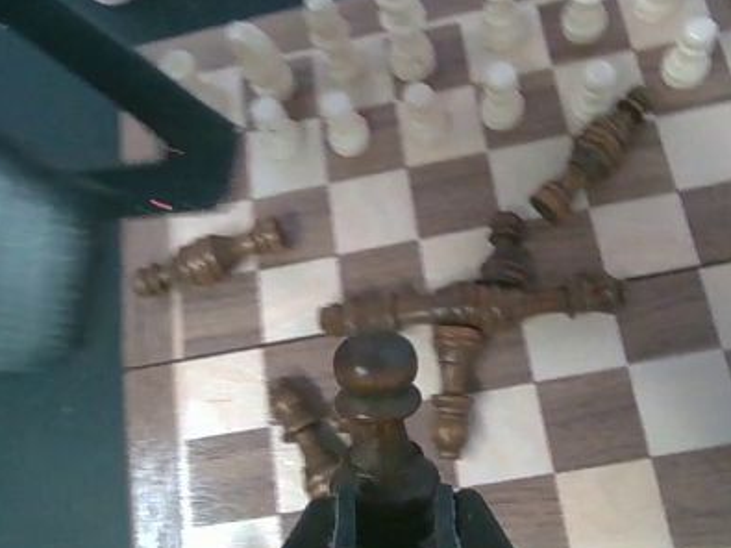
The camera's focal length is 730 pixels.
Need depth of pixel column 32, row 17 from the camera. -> The depth is 12.8 cm.
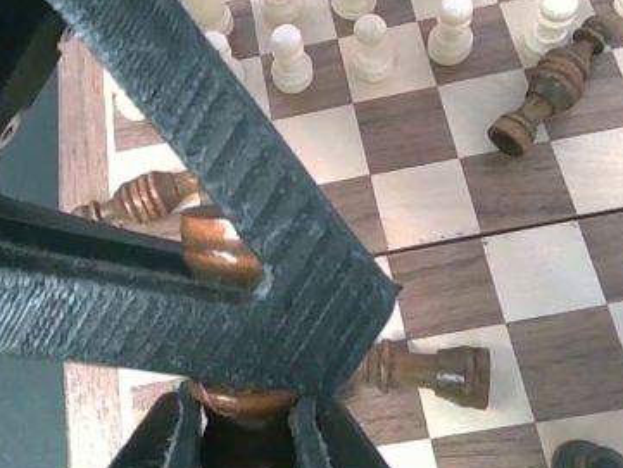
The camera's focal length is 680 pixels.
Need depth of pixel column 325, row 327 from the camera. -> The depth is 7.7 cm.
